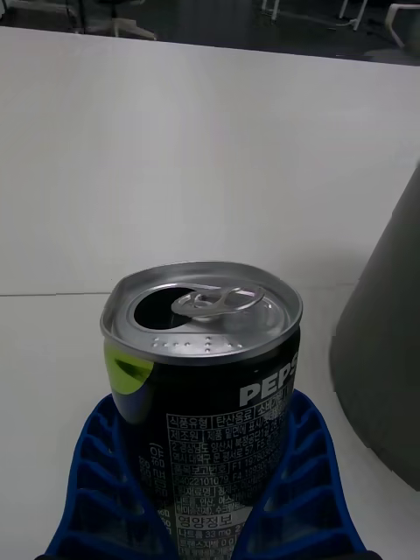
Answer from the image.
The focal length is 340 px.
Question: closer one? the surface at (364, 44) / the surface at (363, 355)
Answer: The closer one is the surface at (363, 355).

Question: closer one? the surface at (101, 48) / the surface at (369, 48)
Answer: The closer one is the surface at (101, 48).

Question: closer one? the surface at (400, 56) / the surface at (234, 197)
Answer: The closer one is the surface at (234, 197).

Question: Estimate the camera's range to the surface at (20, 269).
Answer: Depth: 272 mm.

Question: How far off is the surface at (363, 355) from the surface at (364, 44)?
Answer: 4254 mm

